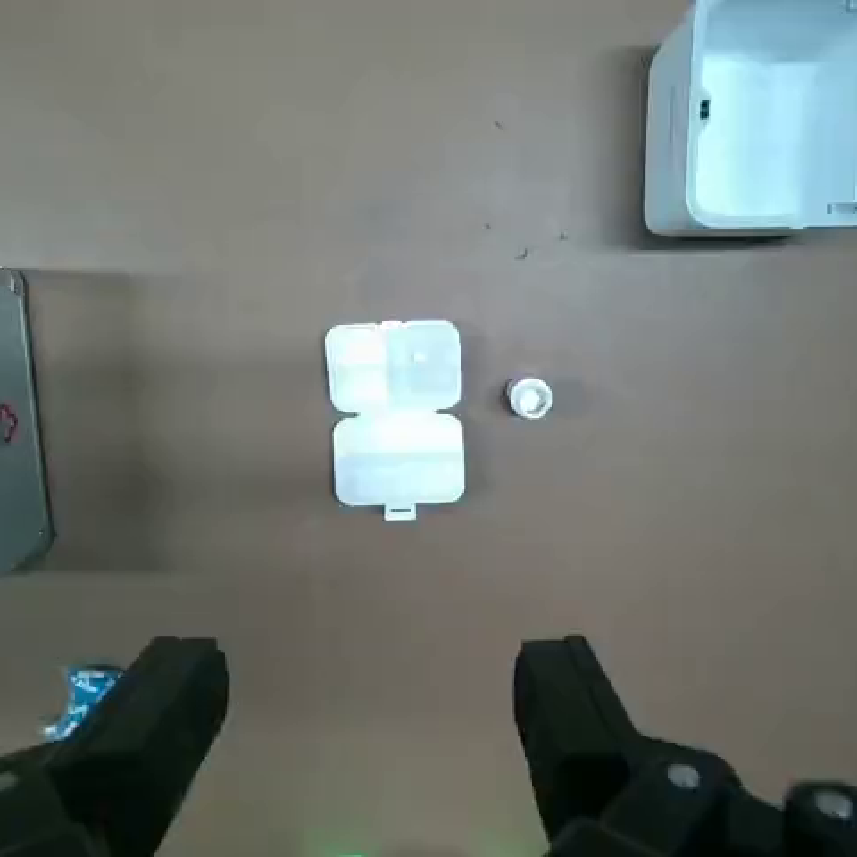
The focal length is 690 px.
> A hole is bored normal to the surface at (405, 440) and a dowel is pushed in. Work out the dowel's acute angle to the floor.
87°
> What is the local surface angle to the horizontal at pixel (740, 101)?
1°
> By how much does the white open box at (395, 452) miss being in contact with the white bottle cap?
3.9 cm
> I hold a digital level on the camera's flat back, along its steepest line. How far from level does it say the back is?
11°
